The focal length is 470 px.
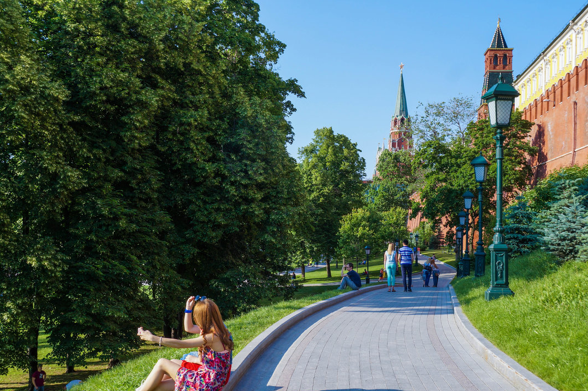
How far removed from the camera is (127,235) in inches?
569

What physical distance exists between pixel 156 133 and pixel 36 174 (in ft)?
16.7

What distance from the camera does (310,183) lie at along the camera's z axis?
42513 mm

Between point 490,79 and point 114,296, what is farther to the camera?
point 490,79

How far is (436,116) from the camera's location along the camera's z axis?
50178 mm

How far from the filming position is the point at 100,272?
13182 millimetres

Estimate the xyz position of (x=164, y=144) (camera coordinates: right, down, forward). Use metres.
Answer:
(-4.43, -1.75, 16.36)

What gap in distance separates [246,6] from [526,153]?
32063mm

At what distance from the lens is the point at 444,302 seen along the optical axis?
1372 centimetres

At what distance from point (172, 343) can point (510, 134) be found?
41537 mm

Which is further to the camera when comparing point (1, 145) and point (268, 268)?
point (268, 268)

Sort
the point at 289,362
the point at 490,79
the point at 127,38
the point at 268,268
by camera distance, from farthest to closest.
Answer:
the point at 490,79
the point at 268,268
the point at 127,38
the point at 289,362

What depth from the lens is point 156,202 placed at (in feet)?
51.1

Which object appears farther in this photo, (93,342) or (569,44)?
(569,44)

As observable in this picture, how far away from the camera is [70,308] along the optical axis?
13.6 meters

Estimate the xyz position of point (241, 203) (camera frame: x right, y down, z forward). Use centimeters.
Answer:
(-185, 29, 1685)

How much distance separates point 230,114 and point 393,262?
7.94 metres

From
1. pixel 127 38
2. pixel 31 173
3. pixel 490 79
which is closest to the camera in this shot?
pixel 31 173

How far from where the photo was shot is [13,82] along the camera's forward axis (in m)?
11.8

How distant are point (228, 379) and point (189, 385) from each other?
1.86 feet

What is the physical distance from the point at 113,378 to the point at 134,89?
9688mm

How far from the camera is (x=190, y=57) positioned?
1643cm

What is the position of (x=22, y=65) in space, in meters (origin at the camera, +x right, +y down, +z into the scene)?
(-6.88, -3.29, 12.21)
